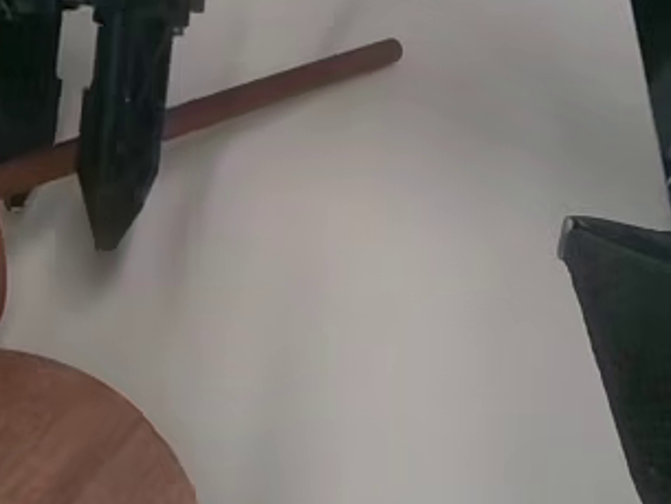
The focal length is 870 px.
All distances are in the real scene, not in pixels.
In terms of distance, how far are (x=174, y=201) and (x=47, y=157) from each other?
6.4 cm

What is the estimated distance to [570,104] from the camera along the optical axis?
1.343ft

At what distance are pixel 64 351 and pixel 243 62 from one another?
0.17 metres

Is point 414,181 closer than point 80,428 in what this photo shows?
No

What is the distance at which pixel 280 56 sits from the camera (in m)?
0.40

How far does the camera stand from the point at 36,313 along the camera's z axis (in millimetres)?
281

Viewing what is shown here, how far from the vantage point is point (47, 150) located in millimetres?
275

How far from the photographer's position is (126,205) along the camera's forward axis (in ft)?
0.89

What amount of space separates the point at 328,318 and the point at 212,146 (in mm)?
94

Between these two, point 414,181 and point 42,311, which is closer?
point 42,311

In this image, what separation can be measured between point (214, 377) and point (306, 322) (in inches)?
1.54

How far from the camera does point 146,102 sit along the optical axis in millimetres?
262

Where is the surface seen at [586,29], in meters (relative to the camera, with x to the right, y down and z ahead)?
(0.126, -0.113, 0.454)

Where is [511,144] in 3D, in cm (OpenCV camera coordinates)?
(7.4, -4.7, 38.3)

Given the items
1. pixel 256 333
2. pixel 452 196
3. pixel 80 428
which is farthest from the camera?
pixel 452 196

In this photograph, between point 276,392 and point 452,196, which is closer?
point 276,392

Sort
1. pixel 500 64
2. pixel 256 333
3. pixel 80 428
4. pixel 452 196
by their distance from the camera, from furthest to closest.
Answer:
pixel 500 64
pixel 452 196
pixel 256 333
pixel 80 428

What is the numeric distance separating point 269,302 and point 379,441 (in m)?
0.06

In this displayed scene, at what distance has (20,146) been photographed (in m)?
0.29

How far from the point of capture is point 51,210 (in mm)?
312

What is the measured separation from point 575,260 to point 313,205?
0.23m

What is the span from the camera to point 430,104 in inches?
15.46

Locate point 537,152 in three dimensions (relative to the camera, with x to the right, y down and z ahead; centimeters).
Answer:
(8.4, -4.3, 38.2)
